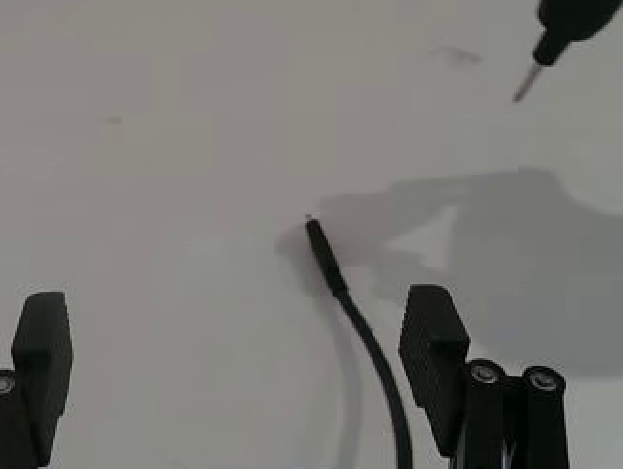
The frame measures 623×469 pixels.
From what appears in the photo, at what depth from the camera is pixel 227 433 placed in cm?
29.3

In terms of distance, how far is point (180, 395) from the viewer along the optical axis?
0.304m

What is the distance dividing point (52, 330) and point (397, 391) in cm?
17.4

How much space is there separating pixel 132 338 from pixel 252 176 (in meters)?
0.114

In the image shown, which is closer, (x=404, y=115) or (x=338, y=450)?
(x=338, y=450)

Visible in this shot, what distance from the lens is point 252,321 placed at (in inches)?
12.97

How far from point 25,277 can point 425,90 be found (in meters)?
0.243

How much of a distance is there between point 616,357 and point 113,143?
0.272m

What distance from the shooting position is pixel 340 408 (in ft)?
0.985

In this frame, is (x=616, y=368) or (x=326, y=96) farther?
(x=326, y=96)

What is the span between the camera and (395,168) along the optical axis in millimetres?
394

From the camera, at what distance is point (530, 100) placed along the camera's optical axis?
426mm

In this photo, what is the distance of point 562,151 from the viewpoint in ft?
1.300

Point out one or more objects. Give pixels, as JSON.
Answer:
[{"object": "cable", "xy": [383, 365]}]

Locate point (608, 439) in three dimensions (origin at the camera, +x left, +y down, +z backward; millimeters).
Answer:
(-109, 76, -289)

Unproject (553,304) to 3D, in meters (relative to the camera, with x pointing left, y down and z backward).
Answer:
(-0.101, 0.030, -0.331)

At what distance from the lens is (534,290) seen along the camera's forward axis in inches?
13.25

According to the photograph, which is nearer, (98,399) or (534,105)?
(98,399)
